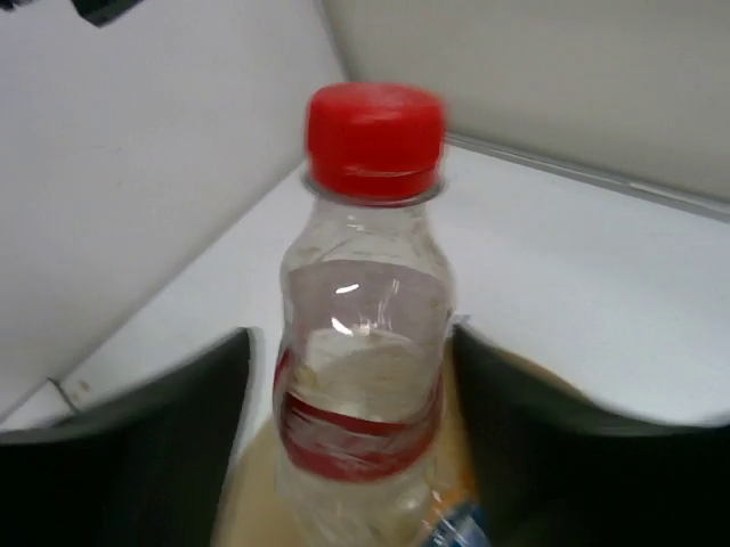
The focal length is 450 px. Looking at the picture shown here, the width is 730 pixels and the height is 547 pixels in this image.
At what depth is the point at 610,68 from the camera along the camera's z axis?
568mm

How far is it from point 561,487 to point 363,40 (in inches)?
34.91

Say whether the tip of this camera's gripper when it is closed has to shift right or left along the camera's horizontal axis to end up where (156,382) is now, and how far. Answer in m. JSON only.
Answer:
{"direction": "left", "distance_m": 0.039}

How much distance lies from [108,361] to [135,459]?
2.334 feet

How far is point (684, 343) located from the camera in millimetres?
477

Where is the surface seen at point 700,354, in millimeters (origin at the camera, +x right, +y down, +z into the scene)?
(349, 82, 466)

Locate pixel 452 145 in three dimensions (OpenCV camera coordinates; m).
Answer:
(0.148, -0.229, 0.784)

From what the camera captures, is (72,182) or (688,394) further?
(72,182)

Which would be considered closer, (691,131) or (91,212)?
(691,131)

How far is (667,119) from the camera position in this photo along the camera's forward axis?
565 millimetres

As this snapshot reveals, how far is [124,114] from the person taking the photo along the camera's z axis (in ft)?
2.065

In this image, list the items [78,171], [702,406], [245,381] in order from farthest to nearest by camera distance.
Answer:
[78,171], [702,406], [245,381]

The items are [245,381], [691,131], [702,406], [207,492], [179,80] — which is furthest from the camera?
[179,80]

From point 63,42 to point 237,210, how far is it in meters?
0.344

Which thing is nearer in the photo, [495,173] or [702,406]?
[702,406]

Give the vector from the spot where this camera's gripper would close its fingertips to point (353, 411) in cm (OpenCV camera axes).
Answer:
(0.1, 2.3, -1.0)

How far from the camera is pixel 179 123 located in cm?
68.9

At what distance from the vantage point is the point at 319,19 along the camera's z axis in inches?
31.81

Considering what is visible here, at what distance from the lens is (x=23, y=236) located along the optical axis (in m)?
0.591

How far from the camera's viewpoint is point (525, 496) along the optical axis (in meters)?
0.071

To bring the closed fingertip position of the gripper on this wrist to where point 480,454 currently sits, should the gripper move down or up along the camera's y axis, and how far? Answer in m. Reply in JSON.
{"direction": "down", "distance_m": 0.020}

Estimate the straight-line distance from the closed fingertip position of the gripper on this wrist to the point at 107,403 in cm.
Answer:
7.9

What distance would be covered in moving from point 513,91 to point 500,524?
0.713m

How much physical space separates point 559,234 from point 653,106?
0.193m

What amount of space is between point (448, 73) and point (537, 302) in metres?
0.421

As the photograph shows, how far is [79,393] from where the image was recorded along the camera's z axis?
2.148ft

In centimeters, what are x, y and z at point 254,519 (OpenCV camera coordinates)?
(-6.7, 14.5, 26.8)
